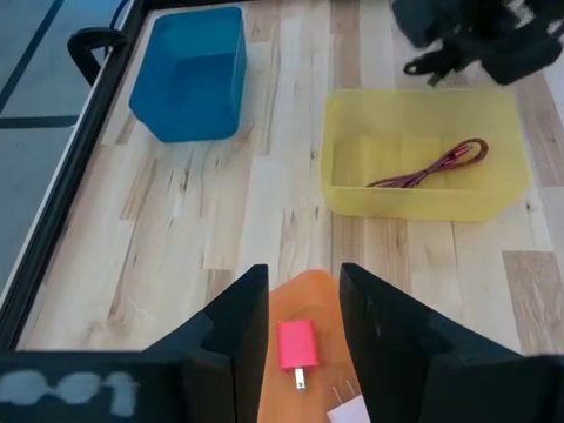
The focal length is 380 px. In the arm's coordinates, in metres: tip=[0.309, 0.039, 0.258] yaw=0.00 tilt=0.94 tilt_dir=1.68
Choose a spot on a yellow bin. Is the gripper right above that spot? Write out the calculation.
Yellow bin: at (391, 128)
Spot straight below the gripper: (330, 403)
Gap right in the picture ≈ 0.094 m
Gap up in the picture ≈ 0.285 m
Picture right, in the arm's axes = (cos(yaw), sin(yaw)) = (cos(0.00), sin(0.00)) = (1.000, 0.000)
Picture up, in the arm's axes = (-sin(yaw), cos(yaw)) = (0.000, 1.000)
Move = gap right × picture right + gap up × picture up = 0.094 × (1.000, 0.000) + 0.285 × (0.000, 1.000) = (0.094, 0.285) m
New position = tip + move = (0.309, 0.039) + (0.094, 0.285) = (0.403, 0.324) m
Distance to move = √(0.094² + 0.285²) = 0.300 m
Lined up (within 0.02 m)? 0.300 ≥ 0.02, so no
